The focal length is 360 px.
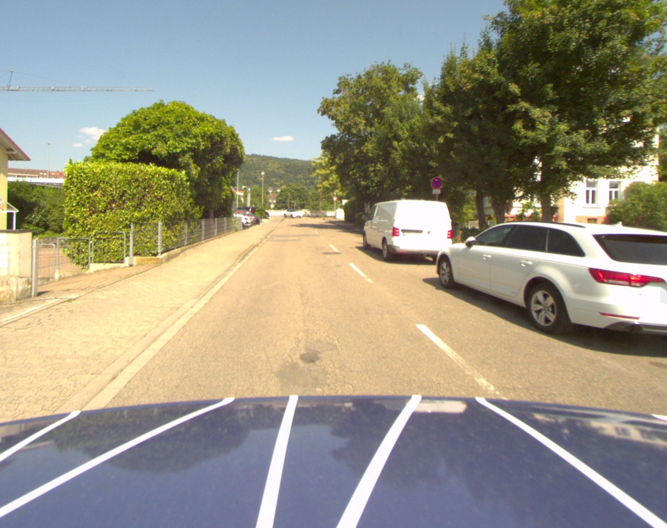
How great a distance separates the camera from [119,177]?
923 centimetres

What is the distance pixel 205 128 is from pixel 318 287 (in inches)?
295

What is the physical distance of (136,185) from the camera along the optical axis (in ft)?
30.9

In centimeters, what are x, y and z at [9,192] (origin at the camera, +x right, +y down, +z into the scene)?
(-2412, -517, 2398)

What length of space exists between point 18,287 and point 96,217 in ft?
15.0

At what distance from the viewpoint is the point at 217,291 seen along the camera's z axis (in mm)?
7679

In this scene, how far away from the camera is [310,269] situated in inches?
470

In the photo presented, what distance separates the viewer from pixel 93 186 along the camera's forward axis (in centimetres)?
913

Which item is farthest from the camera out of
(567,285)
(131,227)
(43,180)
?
(43,180)

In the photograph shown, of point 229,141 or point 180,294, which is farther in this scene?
point 229,141

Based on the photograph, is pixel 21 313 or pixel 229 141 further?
pixel 229 141

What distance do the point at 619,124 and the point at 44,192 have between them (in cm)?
3398

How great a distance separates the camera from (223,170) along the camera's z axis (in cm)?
1644

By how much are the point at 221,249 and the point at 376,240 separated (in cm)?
602

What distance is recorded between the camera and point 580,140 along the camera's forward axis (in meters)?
10.4

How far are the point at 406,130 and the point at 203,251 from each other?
15.3 m

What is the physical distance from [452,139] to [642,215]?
28838 millimetres

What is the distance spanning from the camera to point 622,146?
402 inches

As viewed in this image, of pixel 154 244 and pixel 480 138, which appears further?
pixel 480 138

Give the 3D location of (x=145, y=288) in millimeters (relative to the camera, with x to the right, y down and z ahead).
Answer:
(-4086, 522, 7534)

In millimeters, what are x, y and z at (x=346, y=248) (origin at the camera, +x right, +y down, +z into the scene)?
(567, -920, 19848)

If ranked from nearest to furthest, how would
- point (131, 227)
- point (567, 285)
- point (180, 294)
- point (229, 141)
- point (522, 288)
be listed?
point (567, 285) → point (522, 288) → point (180, 294) → point (131, 227) → point (229, 141)

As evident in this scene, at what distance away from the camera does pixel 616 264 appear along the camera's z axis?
14.9 ft
